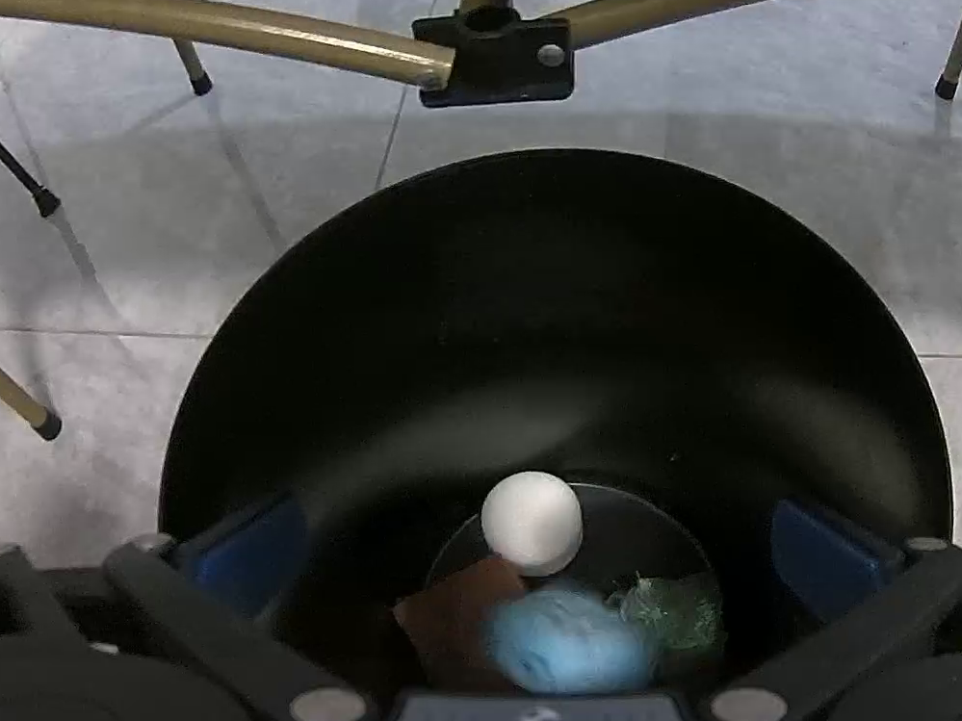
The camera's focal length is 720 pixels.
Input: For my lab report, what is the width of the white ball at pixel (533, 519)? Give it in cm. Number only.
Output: 6.1
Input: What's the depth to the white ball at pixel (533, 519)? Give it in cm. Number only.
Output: 41.0
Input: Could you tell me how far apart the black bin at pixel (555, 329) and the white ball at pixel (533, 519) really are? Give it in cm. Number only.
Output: 14.9
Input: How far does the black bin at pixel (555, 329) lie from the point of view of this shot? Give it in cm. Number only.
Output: 31.1
